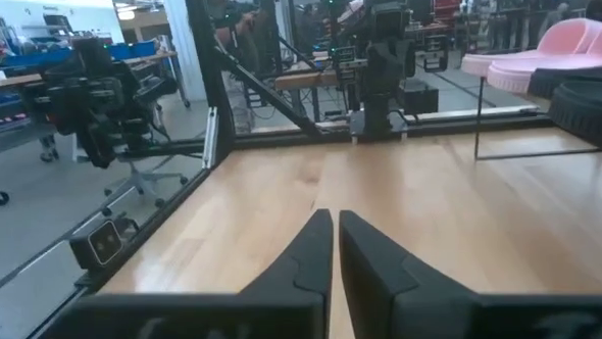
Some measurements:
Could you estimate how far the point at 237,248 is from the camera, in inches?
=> 17.0 in
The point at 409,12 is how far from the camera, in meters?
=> 0.557 m
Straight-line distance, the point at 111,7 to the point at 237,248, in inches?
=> 201.6 in
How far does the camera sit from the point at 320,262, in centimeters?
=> 6.8 cm
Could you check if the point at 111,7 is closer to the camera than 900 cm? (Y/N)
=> Y
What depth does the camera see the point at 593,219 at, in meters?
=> 0.388 m
